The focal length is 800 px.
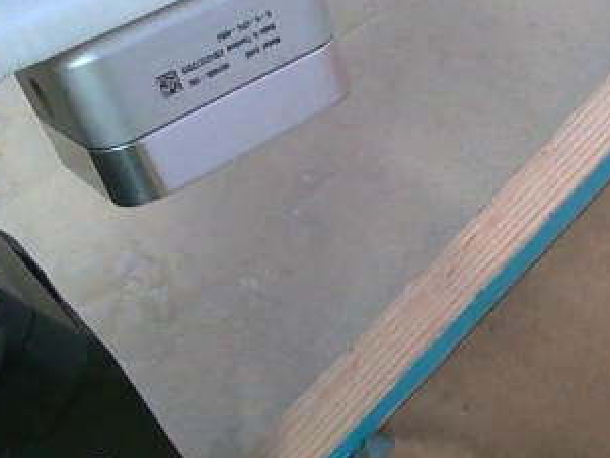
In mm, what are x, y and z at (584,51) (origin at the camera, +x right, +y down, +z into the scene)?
(79, -50, 221)

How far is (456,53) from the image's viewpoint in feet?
0.780

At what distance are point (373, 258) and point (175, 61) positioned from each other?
0.110 meters

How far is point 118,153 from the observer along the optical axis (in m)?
0.112

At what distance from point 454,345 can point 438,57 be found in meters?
0.100

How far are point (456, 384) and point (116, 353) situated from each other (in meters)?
0.101

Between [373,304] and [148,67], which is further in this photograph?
[373,304]

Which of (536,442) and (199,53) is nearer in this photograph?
(199,53)

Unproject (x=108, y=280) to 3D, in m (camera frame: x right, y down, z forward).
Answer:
(-0.058, 0.016, 0.240)

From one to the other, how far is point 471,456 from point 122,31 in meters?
0.109

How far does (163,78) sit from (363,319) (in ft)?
0.347

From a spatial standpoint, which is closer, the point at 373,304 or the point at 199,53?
the point at 199,53

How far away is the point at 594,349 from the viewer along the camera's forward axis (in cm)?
16.5

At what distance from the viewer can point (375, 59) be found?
24.8cm

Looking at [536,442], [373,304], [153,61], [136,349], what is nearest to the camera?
[153,61]

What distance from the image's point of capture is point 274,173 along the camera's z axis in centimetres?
23.9

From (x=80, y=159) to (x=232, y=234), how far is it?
113mm

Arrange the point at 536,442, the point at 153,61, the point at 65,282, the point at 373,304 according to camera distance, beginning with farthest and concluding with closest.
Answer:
the point at 65,282 > the point at 373,304 > the point at 536,442 > the point at 153,61

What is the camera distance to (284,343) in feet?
0.675

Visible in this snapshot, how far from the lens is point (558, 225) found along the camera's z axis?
181 mm

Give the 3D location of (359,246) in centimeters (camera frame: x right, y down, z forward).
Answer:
(1.5, 0.5, 21.4)

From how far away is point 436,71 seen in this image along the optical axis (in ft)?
0.776

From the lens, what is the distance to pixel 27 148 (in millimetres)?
286
